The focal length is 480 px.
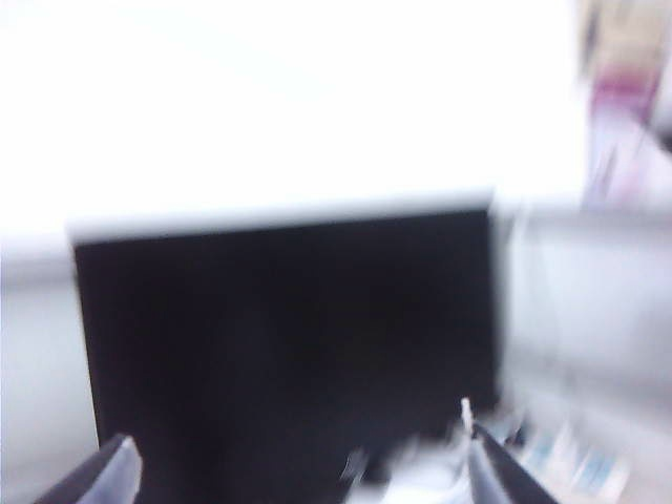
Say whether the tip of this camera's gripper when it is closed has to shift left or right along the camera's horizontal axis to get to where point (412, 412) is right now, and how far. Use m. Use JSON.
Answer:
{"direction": "right", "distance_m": 0.100}

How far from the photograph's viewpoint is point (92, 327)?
1.426ft

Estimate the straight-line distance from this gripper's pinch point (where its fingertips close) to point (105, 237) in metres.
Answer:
0.40

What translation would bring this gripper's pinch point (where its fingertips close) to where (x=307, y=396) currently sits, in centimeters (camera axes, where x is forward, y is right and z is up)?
(46.1, -3.5, -12.9)

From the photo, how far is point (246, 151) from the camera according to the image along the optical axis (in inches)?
25.91

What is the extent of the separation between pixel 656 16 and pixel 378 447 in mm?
909

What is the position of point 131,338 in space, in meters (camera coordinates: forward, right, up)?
(0.452, -0.201, -0.081)

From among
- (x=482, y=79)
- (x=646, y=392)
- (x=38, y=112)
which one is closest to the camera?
(x=38, y=112)

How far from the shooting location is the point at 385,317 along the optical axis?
23.82 inches

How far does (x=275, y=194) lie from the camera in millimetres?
683

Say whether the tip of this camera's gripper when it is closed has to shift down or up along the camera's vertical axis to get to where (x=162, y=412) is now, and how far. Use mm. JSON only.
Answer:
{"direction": "down", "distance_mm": 119}

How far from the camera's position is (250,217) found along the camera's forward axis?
511 mm

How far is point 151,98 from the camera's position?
0.59 m

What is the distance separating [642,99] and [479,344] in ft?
1.97

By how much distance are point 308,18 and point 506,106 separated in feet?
1.32

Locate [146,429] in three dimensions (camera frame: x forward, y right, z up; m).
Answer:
(0.467, -0.194, -0.172)

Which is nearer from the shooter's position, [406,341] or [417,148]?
[406,341]

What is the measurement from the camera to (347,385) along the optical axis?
1.916ft

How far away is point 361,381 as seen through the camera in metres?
0.59

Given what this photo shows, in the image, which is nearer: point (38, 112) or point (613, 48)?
point (38, 112)

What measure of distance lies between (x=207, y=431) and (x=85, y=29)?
1.551ft

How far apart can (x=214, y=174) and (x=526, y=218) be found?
562 millimetres

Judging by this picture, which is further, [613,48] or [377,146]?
[613,48]

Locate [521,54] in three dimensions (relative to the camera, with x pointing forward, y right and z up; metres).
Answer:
(0.873, 0.321, 0.363)

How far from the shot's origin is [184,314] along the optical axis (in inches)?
18.69

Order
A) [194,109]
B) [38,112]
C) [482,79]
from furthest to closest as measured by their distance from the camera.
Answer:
[482,79], [194,109], [38,112]

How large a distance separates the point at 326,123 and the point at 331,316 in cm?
30.5
